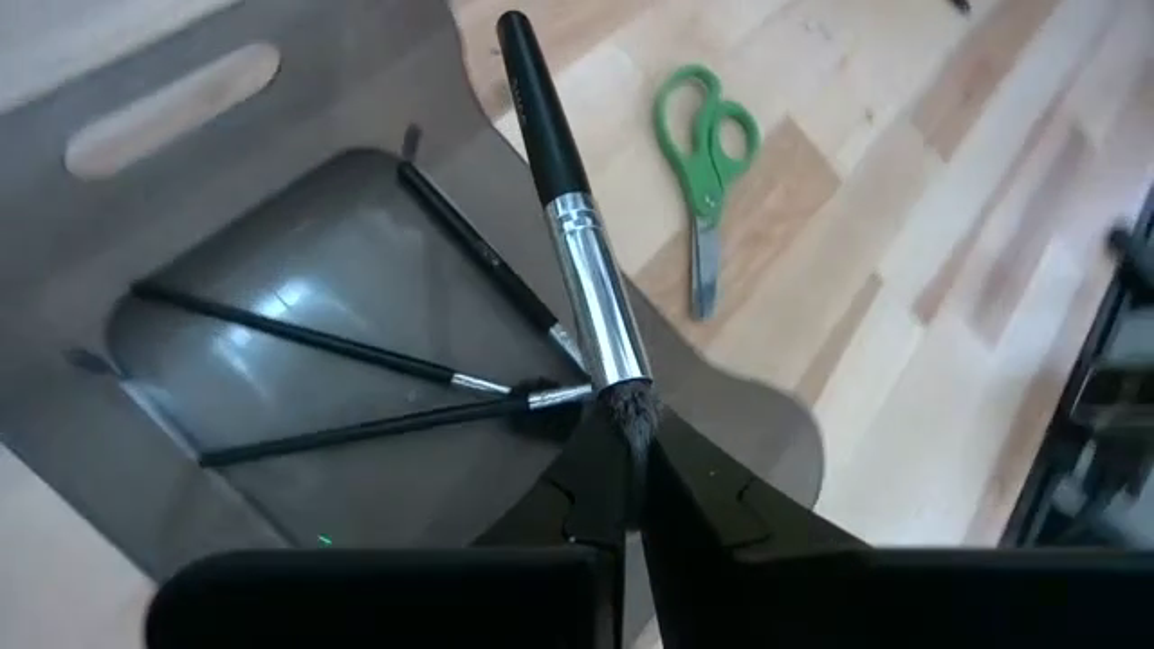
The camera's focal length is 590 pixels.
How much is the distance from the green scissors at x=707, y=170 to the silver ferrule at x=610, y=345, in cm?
Close to 19.1 cm.
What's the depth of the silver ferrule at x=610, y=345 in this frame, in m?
About 0.108 m.
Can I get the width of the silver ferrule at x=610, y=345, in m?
Just about 0.010 m.
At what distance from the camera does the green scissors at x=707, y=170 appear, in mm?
Close to 274 mm.
